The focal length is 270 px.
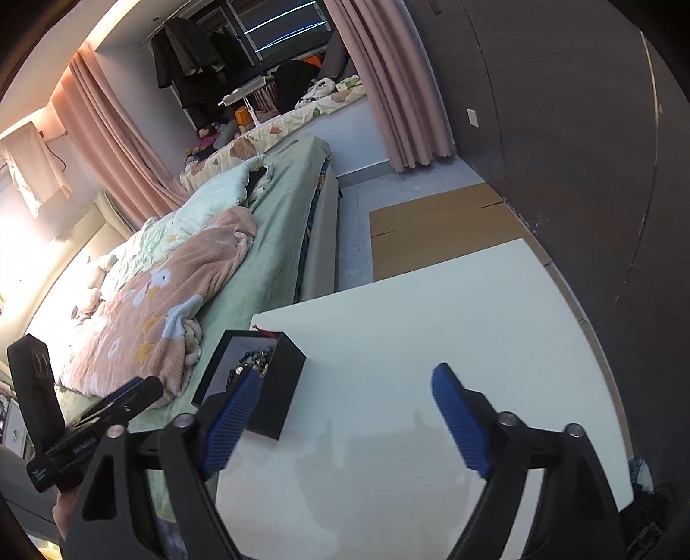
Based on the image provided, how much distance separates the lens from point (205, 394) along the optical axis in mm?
292

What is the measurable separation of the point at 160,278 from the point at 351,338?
1.728 feet

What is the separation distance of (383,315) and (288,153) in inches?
50.22

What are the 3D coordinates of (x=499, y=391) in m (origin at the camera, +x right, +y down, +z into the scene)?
(0.149, 0.094, 0.213)

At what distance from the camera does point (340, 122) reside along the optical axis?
1.432 m

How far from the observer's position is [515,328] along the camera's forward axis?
0.246 meters

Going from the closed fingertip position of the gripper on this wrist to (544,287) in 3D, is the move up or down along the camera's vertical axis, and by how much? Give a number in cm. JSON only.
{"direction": "up", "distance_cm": 4.5}

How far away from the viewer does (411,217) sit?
1239mm

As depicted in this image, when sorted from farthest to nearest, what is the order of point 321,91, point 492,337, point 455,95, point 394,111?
point 321,91
point 394,111
point 455,95
point 492,337

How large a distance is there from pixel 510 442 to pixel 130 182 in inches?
99.10

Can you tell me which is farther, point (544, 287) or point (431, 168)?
point (431, 168)

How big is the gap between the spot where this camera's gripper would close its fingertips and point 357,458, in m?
0.159

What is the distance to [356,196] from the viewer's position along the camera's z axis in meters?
1.620

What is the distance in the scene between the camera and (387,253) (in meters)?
1.136

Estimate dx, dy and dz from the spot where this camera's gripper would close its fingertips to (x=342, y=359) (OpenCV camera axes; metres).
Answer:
(-0.005, 0.041, 0.187)

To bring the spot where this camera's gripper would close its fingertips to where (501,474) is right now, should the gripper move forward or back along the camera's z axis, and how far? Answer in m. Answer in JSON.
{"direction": "back", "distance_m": 0.085}

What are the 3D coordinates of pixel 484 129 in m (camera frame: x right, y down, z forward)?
(0.643, -0.764, 0.924)

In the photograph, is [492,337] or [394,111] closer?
[492,337]

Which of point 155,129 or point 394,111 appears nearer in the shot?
point 394,111

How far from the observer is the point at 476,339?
0.261m

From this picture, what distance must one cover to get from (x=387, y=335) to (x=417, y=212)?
1.092 metres

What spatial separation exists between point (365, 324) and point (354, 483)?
0.633 feet

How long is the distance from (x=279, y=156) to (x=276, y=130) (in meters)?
0.323

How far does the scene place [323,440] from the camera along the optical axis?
253 mm

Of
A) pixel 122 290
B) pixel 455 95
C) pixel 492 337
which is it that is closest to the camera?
pixel 492 337

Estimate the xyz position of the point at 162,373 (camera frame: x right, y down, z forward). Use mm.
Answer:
(-322, 138, 371)

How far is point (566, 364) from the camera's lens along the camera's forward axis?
0.190 meters
